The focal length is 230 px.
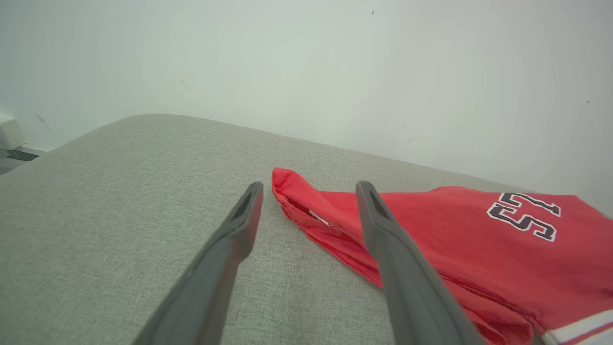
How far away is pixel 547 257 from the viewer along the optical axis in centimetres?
20.5

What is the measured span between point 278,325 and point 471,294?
159 mm

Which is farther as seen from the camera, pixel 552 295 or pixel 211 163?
pixel 211 163

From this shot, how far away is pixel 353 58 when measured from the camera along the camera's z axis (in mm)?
510

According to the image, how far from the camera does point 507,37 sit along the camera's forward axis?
0.461 m

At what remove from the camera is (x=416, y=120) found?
0.565 metres

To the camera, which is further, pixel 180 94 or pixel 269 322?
pixel 180 94

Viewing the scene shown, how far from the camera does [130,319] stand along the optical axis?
151 mm

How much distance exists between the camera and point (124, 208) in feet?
0.726

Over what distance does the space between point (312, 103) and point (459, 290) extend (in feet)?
1.599

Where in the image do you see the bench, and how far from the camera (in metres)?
[119, 191], 0.238 metres

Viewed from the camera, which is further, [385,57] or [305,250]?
[385,57]

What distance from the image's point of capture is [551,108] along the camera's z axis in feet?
1.701

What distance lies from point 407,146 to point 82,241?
2.072ft

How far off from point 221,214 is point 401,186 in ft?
0.828

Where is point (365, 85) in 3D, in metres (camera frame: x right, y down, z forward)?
(0.138, -0.228, 0.536)

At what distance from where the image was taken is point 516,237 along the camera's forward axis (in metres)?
0.217

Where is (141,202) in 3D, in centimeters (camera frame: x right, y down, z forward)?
(-16.7, 2.0, 23.0)
